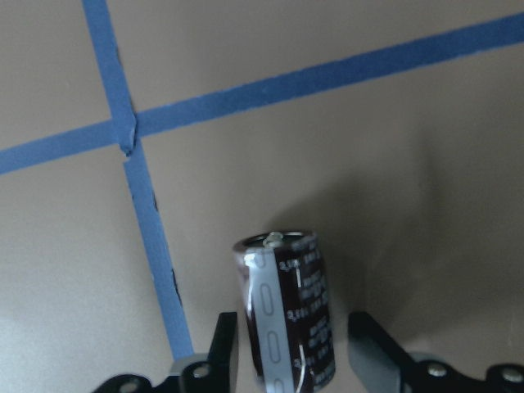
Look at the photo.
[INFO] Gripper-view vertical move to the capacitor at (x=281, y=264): up
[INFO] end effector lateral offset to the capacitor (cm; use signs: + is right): -0.7
